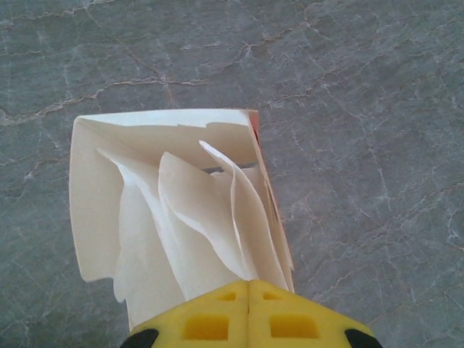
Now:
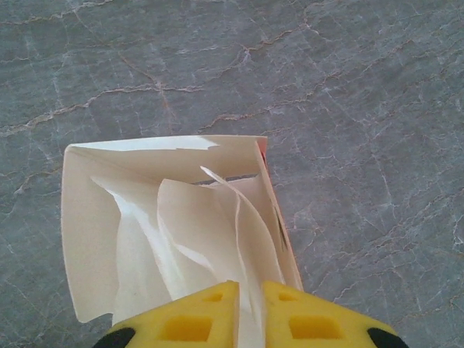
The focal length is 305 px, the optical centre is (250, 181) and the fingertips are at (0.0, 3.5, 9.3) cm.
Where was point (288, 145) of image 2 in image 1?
[287, 138]
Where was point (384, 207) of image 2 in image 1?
[380, 199]
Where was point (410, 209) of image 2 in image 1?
[405, 202]
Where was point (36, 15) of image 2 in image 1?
[49, 11]
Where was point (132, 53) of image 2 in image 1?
[139, 48]
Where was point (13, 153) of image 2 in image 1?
[24, 141]
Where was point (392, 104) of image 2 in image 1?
[389, 100]
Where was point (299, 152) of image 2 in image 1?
[297, 145]
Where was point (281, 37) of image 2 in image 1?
[282, 35]
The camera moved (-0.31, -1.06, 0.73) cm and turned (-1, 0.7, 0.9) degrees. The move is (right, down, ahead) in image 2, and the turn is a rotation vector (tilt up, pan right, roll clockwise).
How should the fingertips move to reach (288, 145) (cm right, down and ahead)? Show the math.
Match in image 1: (287, 138)
Lens distortion: small
Without the rotation = (287, 138) rotated by (1, -0.7, -0.9) degrees = (283, 132)
Disparity in y = 132 - 145 = -13 px
Pixels from centre = 132 - 181 = -49 px
Depth = (focal length * move down - pixels from centre * move ahead) / disparity = (305 * (-1.06) - (-49) * 0.73) / (-13) = (-323.3 - (-35.77)) / (-13) = -287.53 / (-13) = 22.1 cm
Right of the camera = (x - centre x) * depth / focal length = (288 - 250) * 22.1 / 305 = 2.8 cm
Down from the camera = (y - centre y) * depth / focal length = (145 - 181) * 22.1 / 305 = -2.6 cm
Offset = (right, down, depth) - fingertips = (2.8, -2.6, 22.1) - (0.0, 3.5, 9.3) = (2.8, -6.1, 12.8) cm
Would closing now pinch that exact spot? no
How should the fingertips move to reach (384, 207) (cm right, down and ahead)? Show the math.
Match in image 1: (380, 199)
Lens distortion: small
Without the rotation = (380, 199) rotated by (1, -0.7, -0.9) degrees = (376, 192)
Disparity in y = 192 - 207 = -15 px
Pixels from centre = 192 - 181 = 11 px
Depth = (focal length * move down - pixels from centre * move ahead) / disparity = (305 * (-1.06) - 11 * 0.73) / (-15) = (-323.3 - 8.03) / (-15) = -331.33 / (-15) = 22.1 cm
Right of the camera = (x - centre x) * depth / focal length = (384 - 250) * 22.1 / 305 = 9.7 cm
Down from the camera = (y - centre y) * depth / focal length = (207 - 181) * 22.1 / 305 = 1.9 cm
Offset = (right, down, depth) - fingertips = (9.7, 1.9, 22.1) - (0.0, 3.5, 9.3) = (9.7, -1.6, 12.8) cm
Would closing now pinch that exact spot? no
